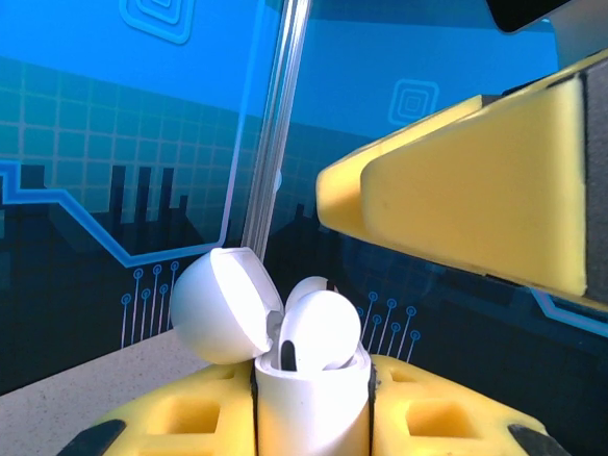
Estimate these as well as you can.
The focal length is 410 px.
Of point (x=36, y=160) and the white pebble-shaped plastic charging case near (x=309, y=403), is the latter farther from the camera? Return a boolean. False
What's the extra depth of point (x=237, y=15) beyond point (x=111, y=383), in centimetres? 10.2
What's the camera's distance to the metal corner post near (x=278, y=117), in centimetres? 78.2
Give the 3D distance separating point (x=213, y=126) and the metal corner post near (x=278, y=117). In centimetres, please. 14.3
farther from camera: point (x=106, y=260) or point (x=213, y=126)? point (x=213, y=126)
